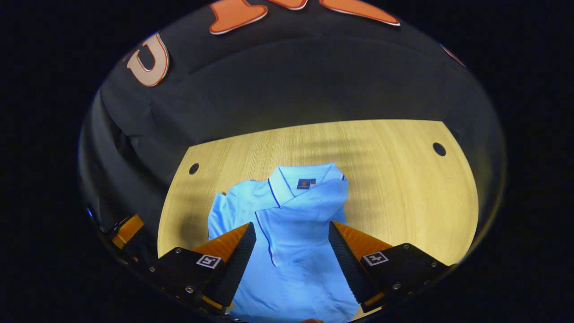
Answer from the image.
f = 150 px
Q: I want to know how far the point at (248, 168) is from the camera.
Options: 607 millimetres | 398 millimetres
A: 398 millimetres
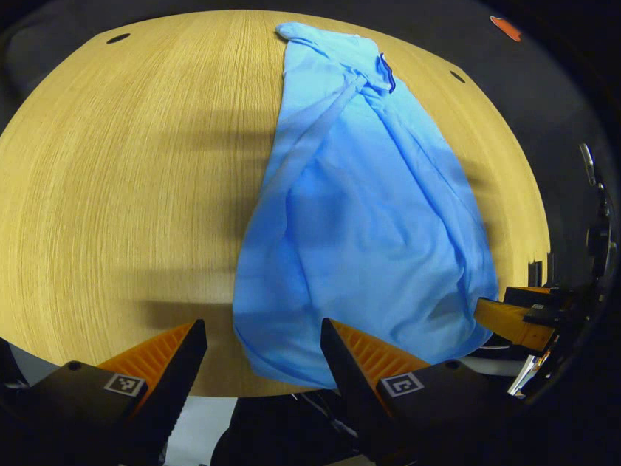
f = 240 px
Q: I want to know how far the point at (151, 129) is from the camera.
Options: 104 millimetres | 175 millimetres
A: 175 millimetres
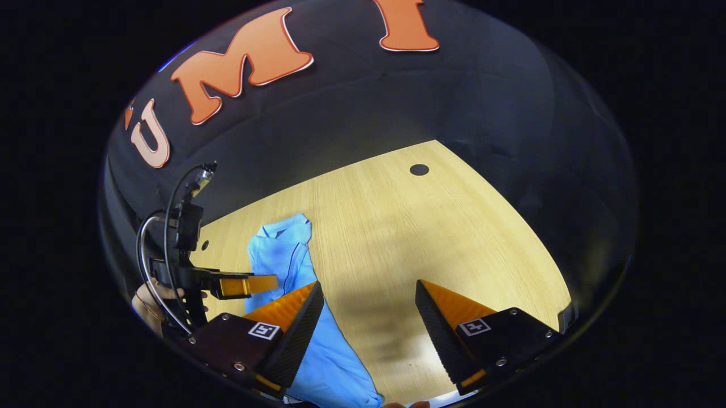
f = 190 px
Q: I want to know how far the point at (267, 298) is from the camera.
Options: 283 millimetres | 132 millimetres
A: 283 millimetres
